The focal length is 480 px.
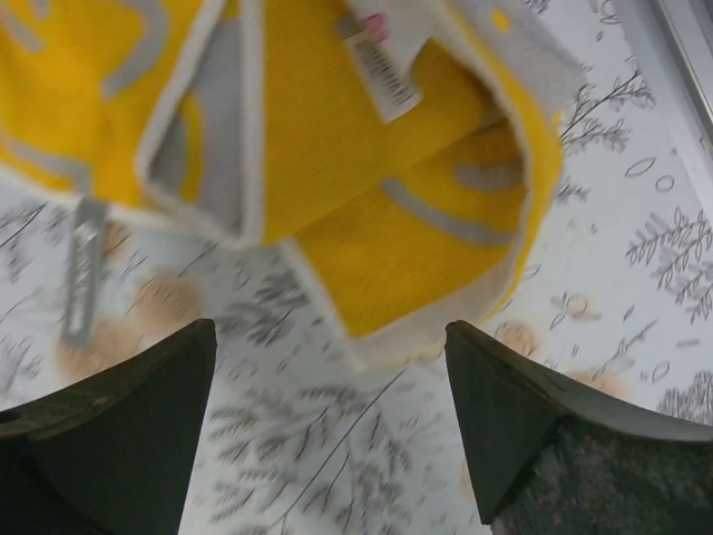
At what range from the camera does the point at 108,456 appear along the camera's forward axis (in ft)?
0.254

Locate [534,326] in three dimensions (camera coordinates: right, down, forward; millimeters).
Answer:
(71, 24, 197)

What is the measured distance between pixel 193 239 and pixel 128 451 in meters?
0.120

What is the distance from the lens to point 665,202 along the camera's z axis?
0.189 meters

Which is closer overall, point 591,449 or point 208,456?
point 591,449

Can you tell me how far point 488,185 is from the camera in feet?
0.590

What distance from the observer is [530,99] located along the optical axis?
15.2 centimetres

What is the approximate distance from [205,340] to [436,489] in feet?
0.426

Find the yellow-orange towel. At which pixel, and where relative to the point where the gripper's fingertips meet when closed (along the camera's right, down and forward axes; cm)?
[357, 167], offset (0.9, -5.4, 2.1)

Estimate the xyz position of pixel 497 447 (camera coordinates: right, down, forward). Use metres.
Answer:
(0.030, 0.039, 0.105)

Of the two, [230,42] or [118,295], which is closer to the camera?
[230,42]

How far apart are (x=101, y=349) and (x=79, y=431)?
15.0cm

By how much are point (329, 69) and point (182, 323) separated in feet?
0.383

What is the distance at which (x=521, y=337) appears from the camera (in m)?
0.198

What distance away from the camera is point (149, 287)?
197mm

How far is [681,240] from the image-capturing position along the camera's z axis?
0.626 feet

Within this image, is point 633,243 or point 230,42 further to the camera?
point 633,243

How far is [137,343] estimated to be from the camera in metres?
0.201
